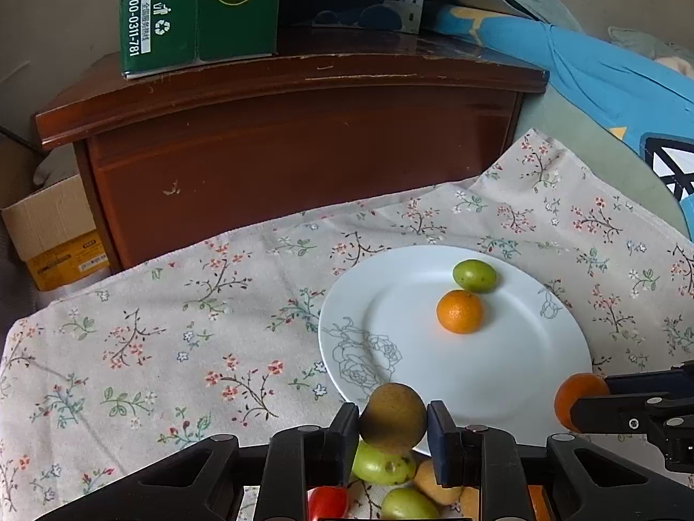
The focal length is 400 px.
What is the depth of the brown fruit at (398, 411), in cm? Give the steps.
Real span ≈ 2.7 cm
Edge pixels: (380, 450), (410, 388)
Apparent span = sqrt((410 - 380)^2 + (450 - 388)^2) = 69 px
Depth = focal length * real span / apparent span = 400 * 2.7 / 69 = 15.7 cm
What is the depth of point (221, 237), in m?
0.33
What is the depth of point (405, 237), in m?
0.36
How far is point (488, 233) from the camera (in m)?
0.41
